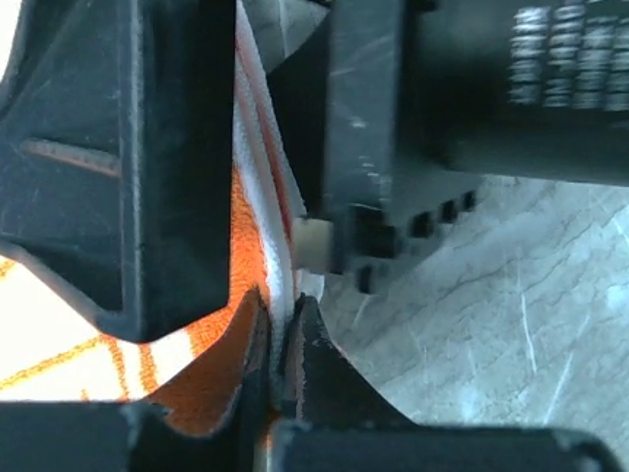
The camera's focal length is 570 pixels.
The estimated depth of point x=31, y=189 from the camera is 11 cm.
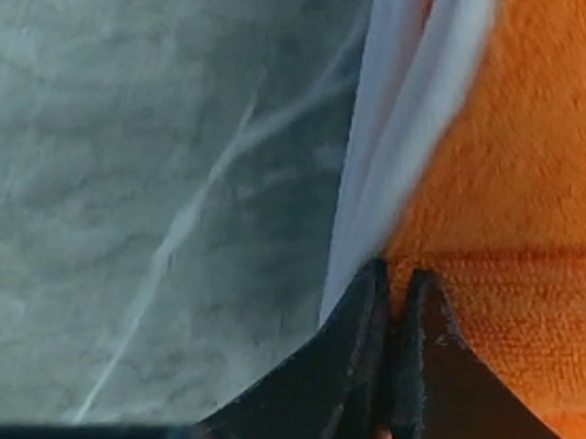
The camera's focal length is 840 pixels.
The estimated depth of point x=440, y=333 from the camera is 11 cm.
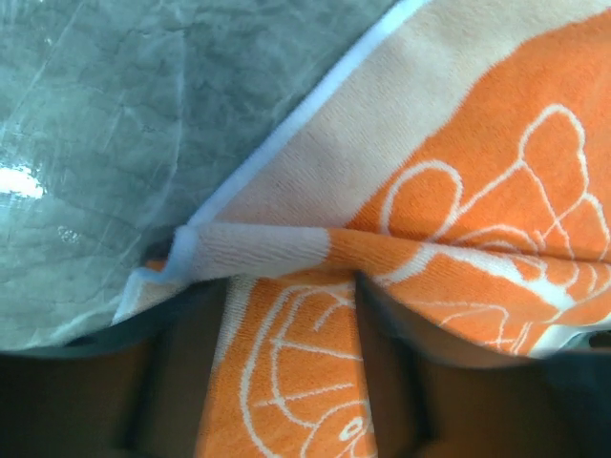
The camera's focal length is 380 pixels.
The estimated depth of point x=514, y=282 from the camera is 19 cm.
